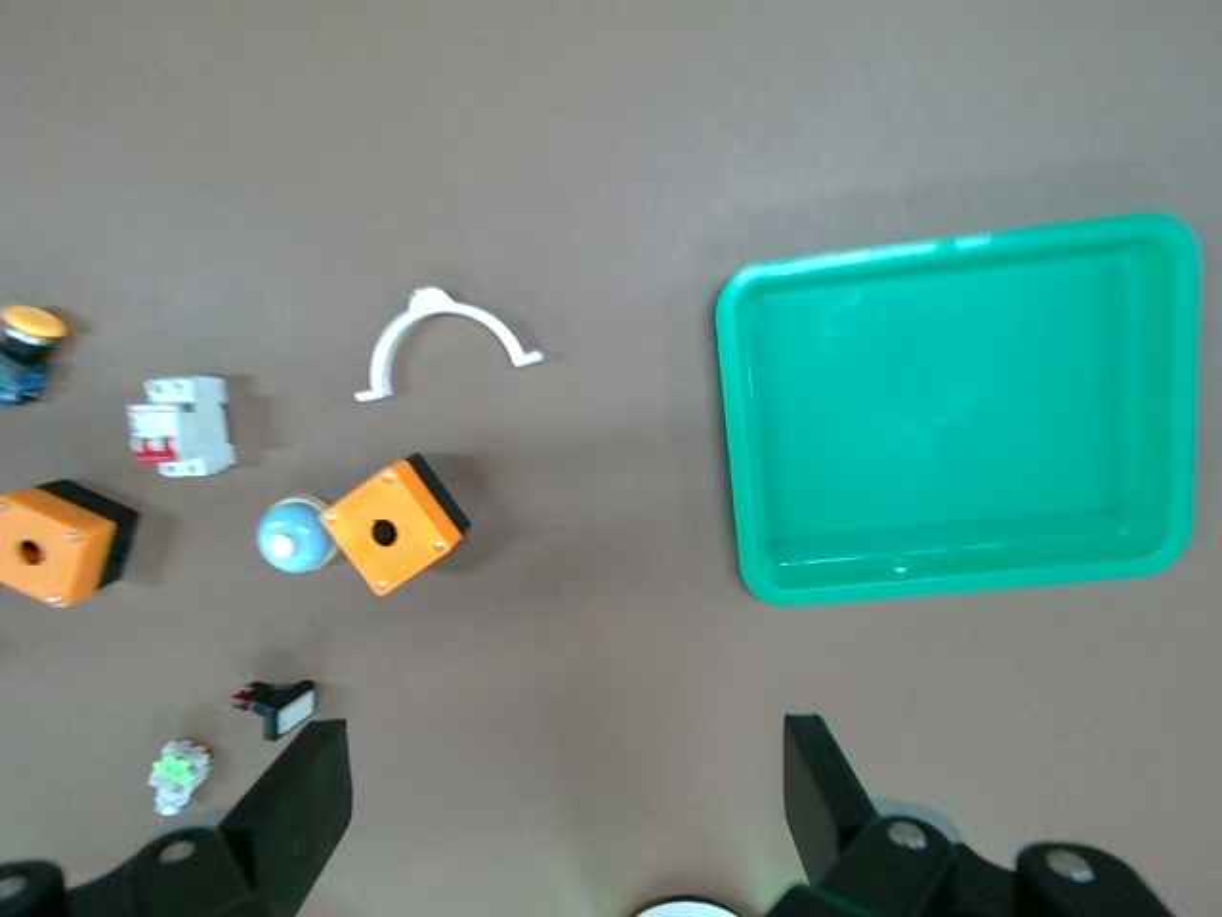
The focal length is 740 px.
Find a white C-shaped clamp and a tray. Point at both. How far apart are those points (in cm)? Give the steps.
White C-shaped clamp: at (430, 300), depth ~ 56.5 cm
Tray: at (961, 415), depth ~ 56.0 cm
Offset in the image plane ~ 41.4 cm
Depth offset = 56.5 - 56.0 = 0.5 cm
Total distance = sqrt(offset in the image plane**2 + depth offset**2) = sqrt(41.4**2 + 0.5**2) = 41.4 cm
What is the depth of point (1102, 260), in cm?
52.9
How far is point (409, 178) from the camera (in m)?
0.56
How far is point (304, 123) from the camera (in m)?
0.56
